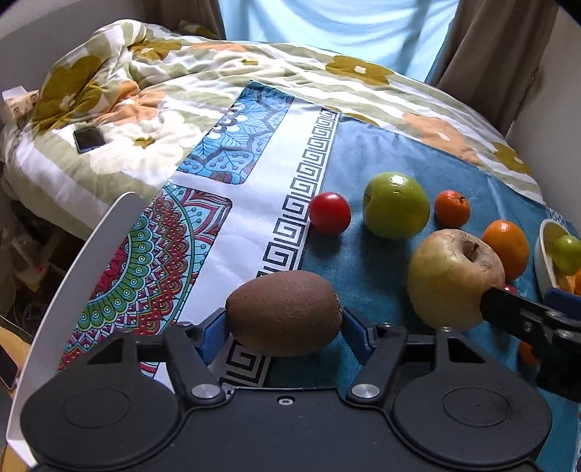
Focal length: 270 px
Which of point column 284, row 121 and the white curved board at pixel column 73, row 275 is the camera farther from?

Point column 284, row 121

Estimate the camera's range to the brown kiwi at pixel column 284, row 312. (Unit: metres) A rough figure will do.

~0.13m

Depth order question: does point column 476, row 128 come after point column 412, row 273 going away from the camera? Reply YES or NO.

YES

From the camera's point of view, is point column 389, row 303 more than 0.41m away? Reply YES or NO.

NO

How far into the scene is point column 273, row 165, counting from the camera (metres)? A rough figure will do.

~0.24m

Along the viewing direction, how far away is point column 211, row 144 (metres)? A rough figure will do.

~0.25m

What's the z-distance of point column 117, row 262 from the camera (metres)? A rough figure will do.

~0.16m

